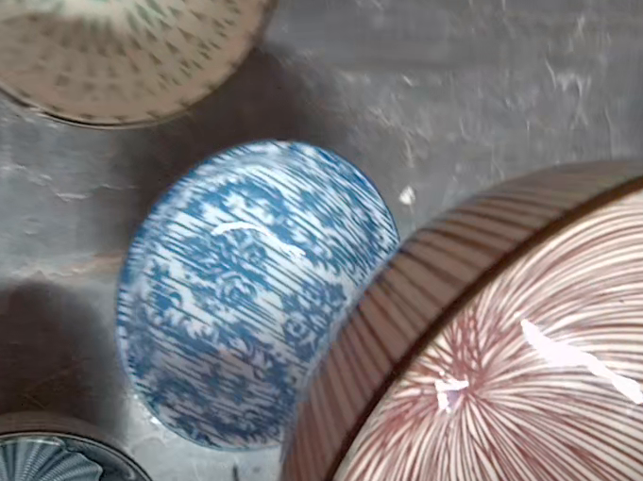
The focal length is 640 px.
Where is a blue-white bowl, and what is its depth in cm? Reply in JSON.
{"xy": [260, 247], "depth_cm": 29.3}
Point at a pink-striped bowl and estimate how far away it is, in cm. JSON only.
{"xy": [600, 432], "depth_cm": 13.8}
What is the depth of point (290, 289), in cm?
29.7
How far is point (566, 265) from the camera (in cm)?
12.1
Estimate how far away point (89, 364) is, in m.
0.283
